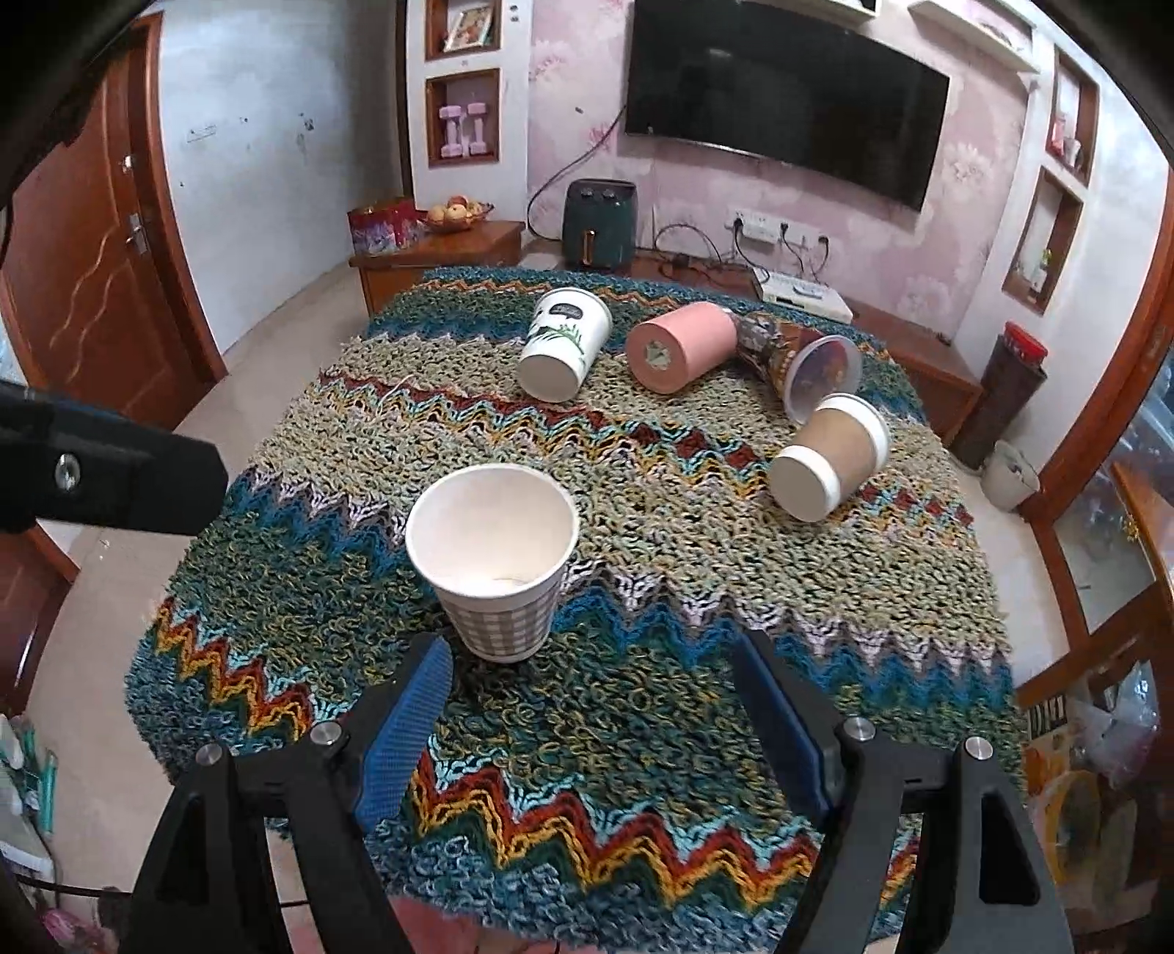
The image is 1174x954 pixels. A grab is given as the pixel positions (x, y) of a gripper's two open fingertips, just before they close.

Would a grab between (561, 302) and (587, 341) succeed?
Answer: No

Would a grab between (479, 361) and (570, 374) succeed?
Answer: No

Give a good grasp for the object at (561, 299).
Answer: [[518, 341], [609, 350]]

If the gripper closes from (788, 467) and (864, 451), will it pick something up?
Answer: No

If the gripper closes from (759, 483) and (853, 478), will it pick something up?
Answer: No

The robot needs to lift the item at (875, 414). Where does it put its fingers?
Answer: [[787, 427], [871, 492]]

